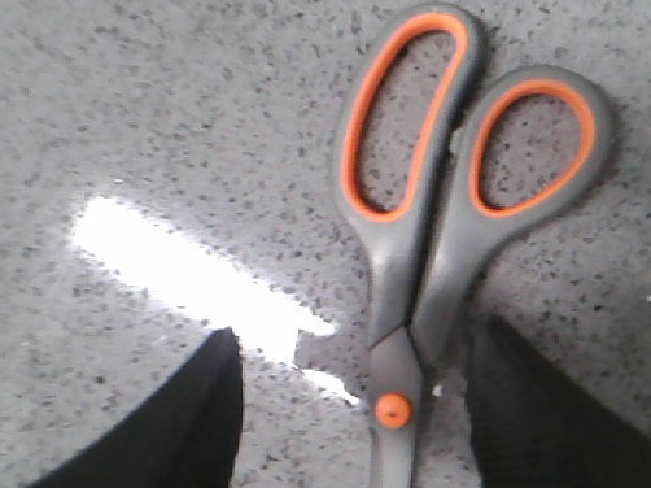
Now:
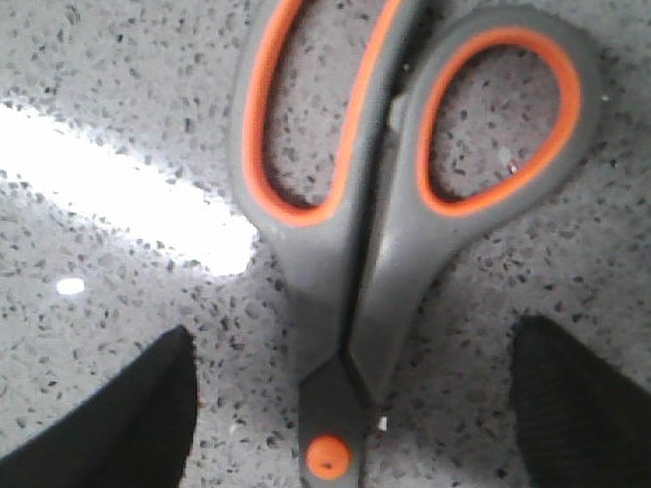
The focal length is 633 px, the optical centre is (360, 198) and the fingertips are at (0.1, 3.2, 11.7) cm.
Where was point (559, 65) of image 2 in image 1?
[579, 109]
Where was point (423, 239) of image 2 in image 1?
[471, 236]
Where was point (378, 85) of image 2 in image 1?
[442, 120]
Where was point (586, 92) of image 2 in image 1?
[600, 129]
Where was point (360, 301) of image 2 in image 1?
[423, 285]
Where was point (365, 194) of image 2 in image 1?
[429, 202]
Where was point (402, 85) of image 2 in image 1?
[460, 122]
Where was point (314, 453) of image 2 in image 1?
[382, 405]
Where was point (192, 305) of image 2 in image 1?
[294, 287]
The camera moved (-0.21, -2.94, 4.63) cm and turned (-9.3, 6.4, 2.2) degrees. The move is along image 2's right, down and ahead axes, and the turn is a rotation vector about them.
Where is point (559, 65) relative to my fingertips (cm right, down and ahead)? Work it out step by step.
Same point in image 1: (579, 109)
Lens distortion: small
With the camera's turn undone = (579, 109) rotated by (9.3, -6.4, -2.2) degrees = (503, -2)
Parallax in y = -2 − 65 = -67 px
Pixels from centre = -2 − 198 = -200 px
Depth = (focal length × move down − pixels from centre × move ahead) / parallax = (633 × (-2.94) − (-200) × 4.63) / (-67) = (-1861.02 − (-926)) / (-67) = -935.02 / (-67) = 14.0 cm
Right of the camera = (x − centre x) × depth / focal length = (559 − 360) × 14.0 / 633 = 4.4 cm
Down from the camera = (y − centre y) × depth / focal length = (65 − 198) × 14.0 / 633 = -2.9 cm
Offset = (right, down, depth) − fingertips = (4.4, -2.9, 14.0) − (0.1, 3.2, 11.7) = (4.3, -6.1, 2.3) cm
Between the fingers? no
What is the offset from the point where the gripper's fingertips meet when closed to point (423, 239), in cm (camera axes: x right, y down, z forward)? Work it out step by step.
Same point in image 1: (471, 236)
Lens distortion: small
With the camera's turn undone = (471, 236) rotated by (9.3, -6.4, -2.2) degrees = (399, 130)
Parallax in y = 130 − 239 = -109 px
Pixels from centre = 130 − 198 = -68 px
Depth = (focal length × move down − pixels from centre × move ahead) / parallax = (633 × (-2.94) − (-68) × 4.63) / (-109) = (-1861.02 − (-314.84)) / (-109) = -1546.18 / (-109) = 14.2 cm
Right of the camera = (x − centre x) × depth / focal length = (423 − 360) × 14.2 / 633 = 1.4 cm
Down from the camera = (y − centre y) × depth / focal length = (239 − 198) × 14.2 / 633 = 0.9 cm
Offset = (right, down, depth) − fingertips = (1.4, 0.9, 14.2) − (0.1, 3.2, 11.7) = (1.3, -2.3, 2.5) cm
Between the fingers? no
